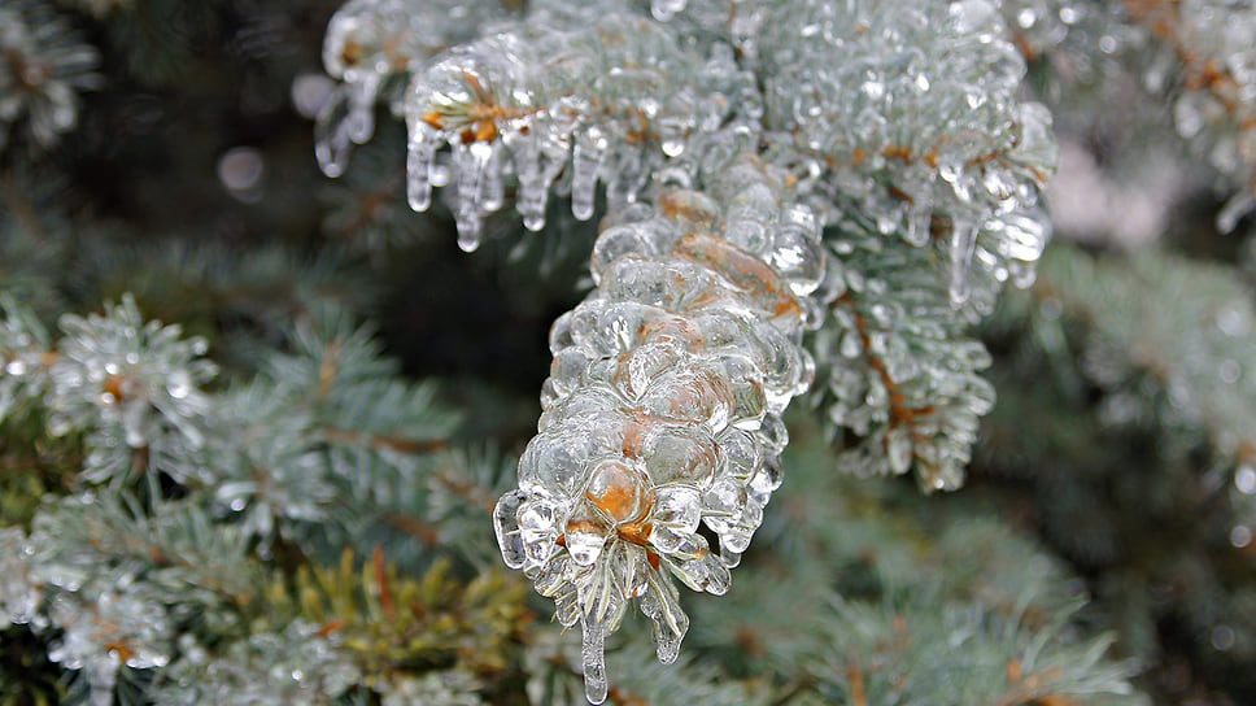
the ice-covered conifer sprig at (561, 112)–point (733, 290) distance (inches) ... 2.4
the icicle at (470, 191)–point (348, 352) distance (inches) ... 4.4
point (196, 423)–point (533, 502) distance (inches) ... 5.6
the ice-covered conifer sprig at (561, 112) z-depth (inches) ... 10.9
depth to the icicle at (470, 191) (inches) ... 11.1
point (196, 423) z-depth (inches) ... 12.6
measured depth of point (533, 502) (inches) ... 8.3
